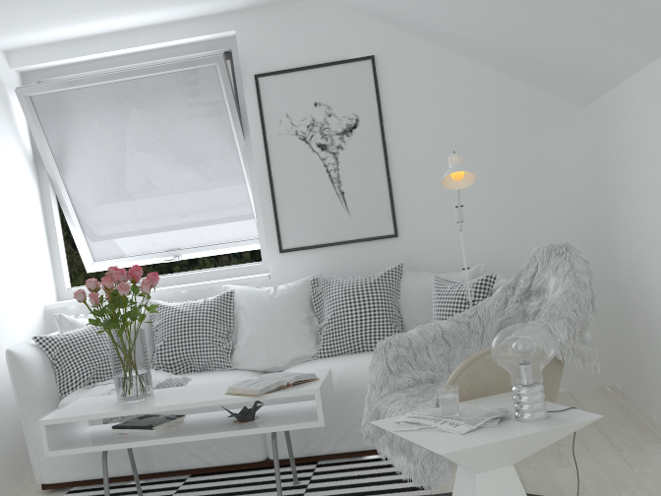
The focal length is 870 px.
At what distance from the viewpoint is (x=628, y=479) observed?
134 inches

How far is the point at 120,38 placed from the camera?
17.5 feet

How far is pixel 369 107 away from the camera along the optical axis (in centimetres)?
520

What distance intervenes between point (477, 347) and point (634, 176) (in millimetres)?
1224

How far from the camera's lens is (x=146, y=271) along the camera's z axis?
32.5 ft

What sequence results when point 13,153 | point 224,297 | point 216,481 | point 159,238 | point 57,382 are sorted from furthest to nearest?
1. point 159,238
2. point 13,153
3. point 224,297
4. point 57,382
5. point 216,481

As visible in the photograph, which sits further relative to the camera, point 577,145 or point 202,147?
point 202,147

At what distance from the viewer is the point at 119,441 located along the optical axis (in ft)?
12.0

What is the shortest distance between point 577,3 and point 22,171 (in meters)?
3.53

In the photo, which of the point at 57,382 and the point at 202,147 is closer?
the point at 57,382

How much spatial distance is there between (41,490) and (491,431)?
2.93 metres

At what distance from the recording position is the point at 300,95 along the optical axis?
206 inches

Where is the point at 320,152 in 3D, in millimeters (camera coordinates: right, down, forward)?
(-62, -569, 5235)

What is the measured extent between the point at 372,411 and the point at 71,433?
1445mm

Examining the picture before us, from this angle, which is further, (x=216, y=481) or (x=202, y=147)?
(x=202, y=147)

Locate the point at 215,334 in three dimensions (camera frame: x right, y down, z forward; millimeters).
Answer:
(-634, 477, 4802)

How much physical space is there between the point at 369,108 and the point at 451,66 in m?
0.53

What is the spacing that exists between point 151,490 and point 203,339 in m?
0.93

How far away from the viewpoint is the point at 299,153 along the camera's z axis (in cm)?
525

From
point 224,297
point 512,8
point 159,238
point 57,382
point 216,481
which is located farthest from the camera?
point 159,238

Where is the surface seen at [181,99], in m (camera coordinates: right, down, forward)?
(-0.90, -0.89, 5.33)

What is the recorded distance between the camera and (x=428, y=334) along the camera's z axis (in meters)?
3.52

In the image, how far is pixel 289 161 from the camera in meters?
5.25
